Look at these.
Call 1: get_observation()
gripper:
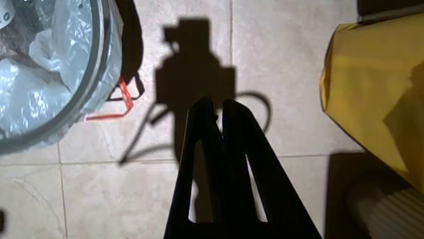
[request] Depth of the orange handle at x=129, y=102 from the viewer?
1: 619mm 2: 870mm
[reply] 1
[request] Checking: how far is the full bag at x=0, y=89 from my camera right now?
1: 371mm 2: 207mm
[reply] 1
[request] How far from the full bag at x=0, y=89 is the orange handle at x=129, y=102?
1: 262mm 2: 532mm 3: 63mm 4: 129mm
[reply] 1
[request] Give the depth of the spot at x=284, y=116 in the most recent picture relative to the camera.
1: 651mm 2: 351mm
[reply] 1
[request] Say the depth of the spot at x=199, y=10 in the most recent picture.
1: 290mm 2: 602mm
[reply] 2
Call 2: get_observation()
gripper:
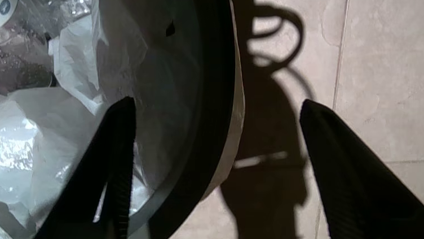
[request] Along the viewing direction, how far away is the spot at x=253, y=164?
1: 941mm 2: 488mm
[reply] 2
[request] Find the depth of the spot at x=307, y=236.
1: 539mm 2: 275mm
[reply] 1
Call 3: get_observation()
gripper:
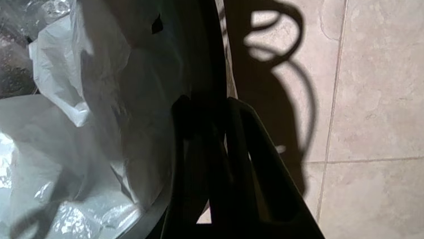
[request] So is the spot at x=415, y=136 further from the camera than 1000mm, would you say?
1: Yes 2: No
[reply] 2
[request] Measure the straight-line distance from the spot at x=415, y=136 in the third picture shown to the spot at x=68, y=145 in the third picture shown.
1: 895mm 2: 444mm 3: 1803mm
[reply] 2
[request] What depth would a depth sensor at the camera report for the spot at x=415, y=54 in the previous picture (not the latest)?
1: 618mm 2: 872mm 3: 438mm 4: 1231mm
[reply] 3
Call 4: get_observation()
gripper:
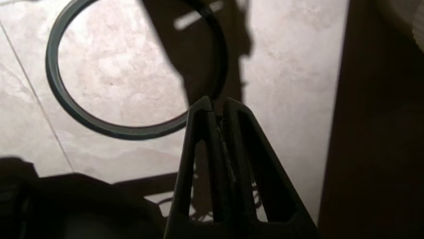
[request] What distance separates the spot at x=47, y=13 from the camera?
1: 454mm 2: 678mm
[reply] 1
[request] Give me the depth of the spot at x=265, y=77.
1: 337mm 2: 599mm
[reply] 2
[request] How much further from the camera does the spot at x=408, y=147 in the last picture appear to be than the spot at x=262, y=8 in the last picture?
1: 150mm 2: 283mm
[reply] 2
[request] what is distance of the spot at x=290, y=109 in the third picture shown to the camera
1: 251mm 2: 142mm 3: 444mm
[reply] 3
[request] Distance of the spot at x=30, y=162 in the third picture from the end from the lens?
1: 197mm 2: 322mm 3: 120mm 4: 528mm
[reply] 1
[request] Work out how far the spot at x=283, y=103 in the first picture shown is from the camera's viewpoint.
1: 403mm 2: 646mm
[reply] 2
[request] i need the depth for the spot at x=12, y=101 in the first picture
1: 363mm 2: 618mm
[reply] 1
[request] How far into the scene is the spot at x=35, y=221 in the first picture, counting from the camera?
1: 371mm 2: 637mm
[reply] 2
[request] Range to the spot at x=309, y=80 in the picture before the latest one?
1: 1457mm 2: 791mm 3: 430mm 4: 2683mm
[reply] 3
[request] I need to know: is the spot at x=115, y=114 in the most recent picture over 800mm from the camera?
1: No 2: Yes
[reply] 1
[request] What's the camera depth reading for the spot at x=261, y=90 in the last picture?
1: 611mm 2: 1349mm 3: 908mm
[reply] 1
